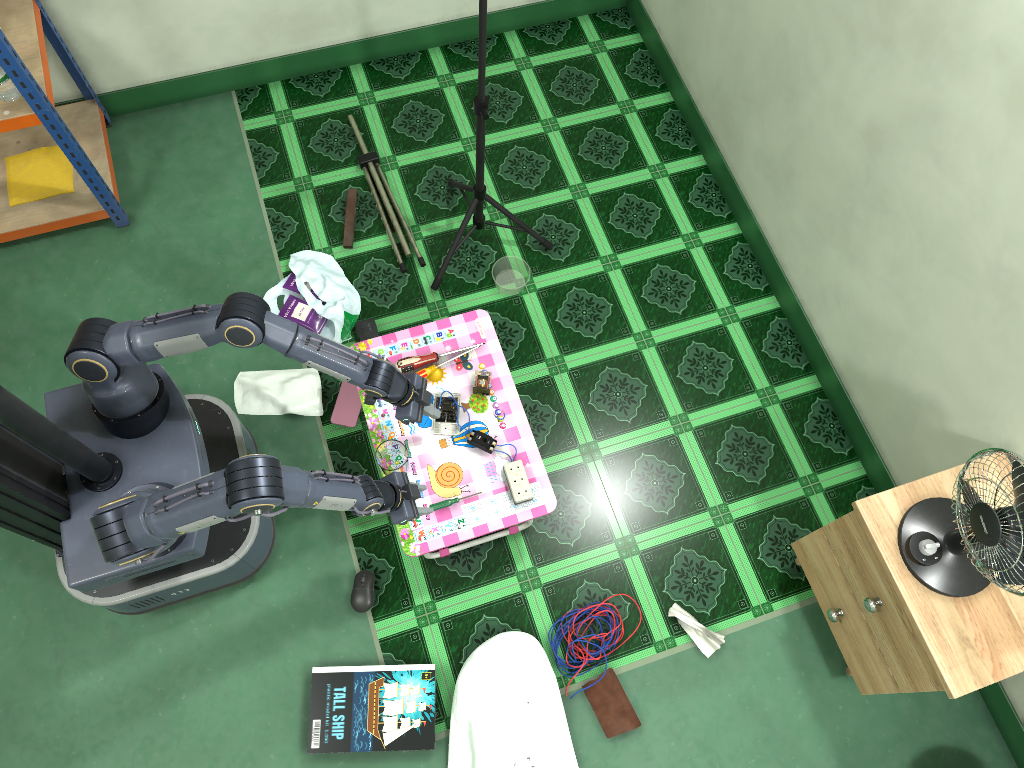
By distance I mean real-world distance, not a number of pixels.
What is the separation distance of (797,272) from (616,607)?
113.4 centimetres

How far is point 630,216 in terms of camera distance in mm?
2646

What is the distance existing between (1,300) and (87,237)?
1.022ft

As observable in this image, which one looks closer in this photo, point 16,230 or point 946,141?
point 946,141

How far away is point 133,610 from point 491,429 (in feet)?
3.27

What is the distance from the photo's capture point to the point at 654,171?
2.72 metres

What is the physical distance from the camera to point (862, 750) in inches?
80.63

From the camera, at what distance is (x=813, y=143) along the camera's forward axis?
215.2 cm

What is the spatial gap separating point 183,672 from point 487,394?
1056 millimetres

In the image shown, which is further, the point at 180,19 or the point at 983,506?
the point at 180,19

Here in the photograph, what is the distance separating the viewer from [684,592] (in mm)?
2180

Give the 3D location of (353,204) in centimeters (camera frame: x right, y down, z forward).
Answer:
(-51.6, -58.4, 258.9)

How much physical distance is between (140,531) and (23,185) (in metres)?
1.56

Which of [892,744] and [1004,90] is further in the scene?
[892,744]

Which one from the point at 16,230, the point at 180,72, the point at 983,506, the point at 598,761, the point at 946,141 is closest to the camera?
the point at 983,506

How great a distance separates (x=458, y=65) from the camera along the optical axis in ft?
9.38

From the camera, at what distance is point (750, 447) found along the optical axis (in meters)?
2.35

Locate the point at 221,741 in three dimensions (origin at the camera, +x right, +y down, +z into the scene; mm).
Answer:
(-724, 891, 1984)

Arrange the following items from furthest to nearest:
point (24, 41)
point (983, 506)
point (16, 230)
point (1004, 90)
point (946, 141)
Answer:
point (16, 230) → point (24, 41) → point (946, 141) → point (1004, 90) → point (983, 506)

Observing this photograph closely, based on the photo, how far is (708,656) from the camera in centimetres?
210.8

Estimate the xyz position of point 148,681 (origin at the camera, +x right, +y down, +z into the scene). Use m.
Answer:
(-0.926, 0.758, 2.029)

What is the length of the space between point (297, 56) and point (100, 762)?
7.242ft

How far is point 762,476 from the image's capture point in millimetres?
2319
